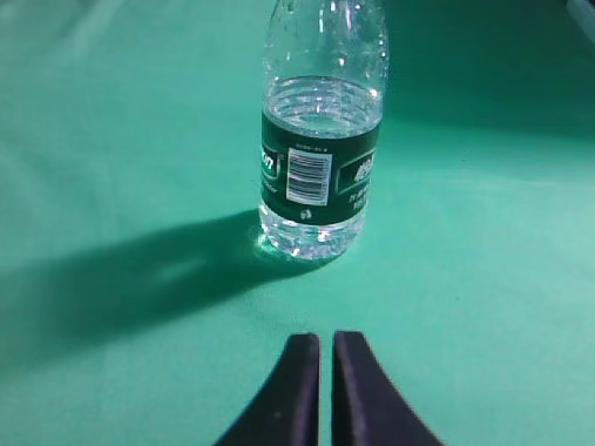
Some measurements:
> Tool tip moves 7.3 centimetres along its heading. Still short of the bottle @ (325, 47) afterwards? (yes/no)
Yes.
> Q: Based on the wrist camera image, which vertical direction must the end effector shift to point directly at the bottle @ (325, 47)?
Up, in the camera frame.
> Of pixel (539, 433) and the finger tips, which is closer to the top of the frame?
The finger tips are closer to the top edge than pixel (539, 433).
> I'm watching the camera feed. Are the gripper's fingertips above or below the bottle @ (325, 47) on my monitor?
In the picture, the gripper's fingertips are below the bottle @ (325, 47).
